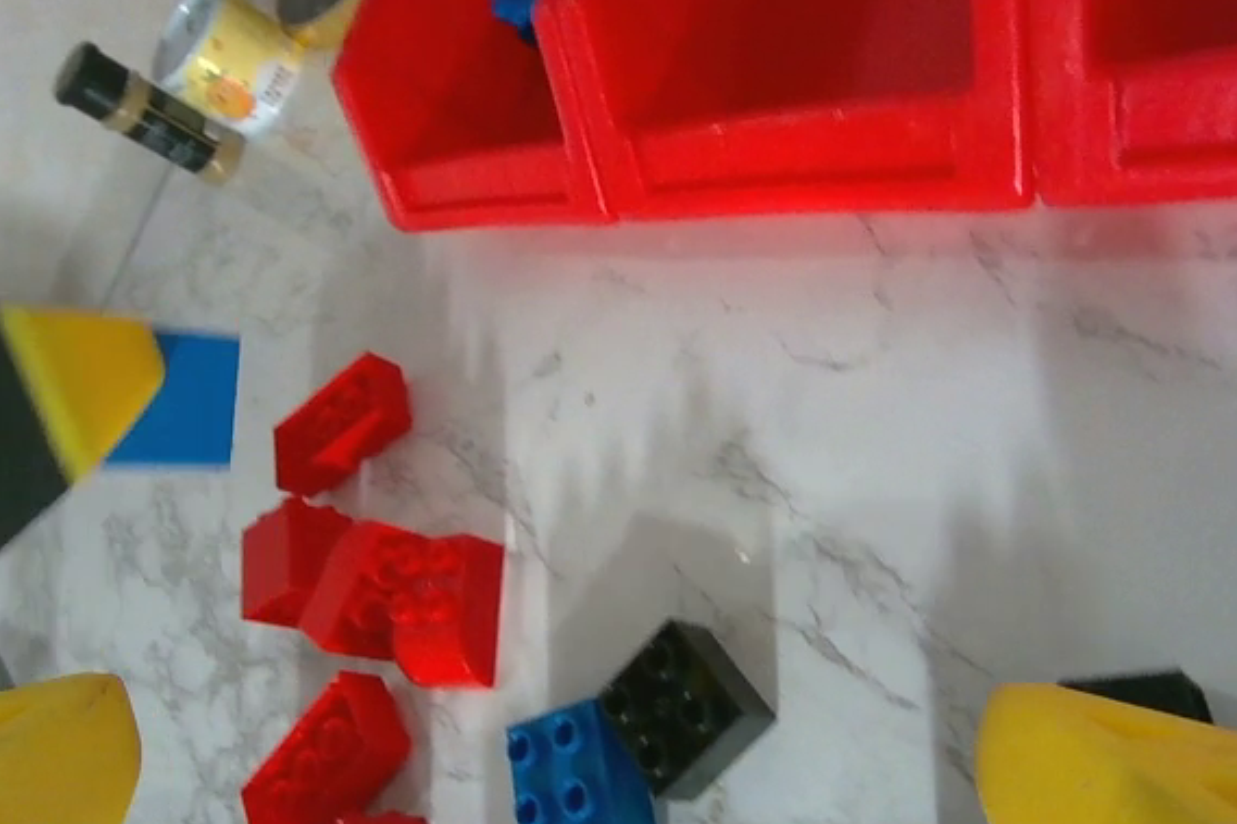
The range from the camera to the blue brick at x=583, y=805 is 218 millimeters.
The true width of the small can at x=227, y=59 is 90 millimeters.
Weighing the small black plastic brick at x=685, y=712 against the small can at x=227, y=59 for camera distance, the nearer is the small black plastic brick.
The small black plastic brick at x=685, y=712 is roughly 33 millimeters across.
